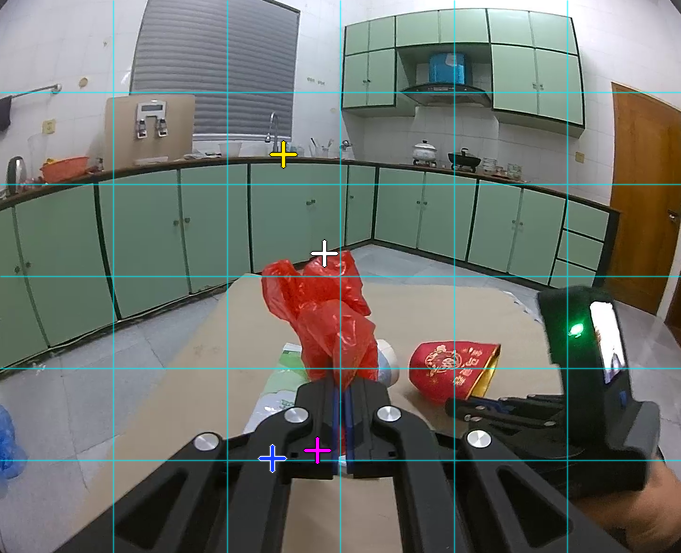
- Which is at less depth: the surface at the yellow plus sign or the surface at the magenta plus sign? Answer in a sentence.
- Depth-wise, of the surface at the yellow plus sign and the surface at the magenta plus sign, the nearer is the surface at the magenta plus sign.
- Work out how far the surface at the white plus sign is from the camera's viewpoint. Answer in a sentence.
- The depth of the surface at the white plus sign is 2.29 metres.
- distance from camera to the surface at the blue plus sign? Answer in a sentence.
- The surface at the blue plus sign lies at roughly 0.06 metres from the camera.
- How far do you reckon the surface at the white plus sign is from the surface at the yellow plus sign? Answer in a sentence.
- A string stretched from the surface at the white plus sign to the surface at the yellow plus sign would measure 0.94 metres.
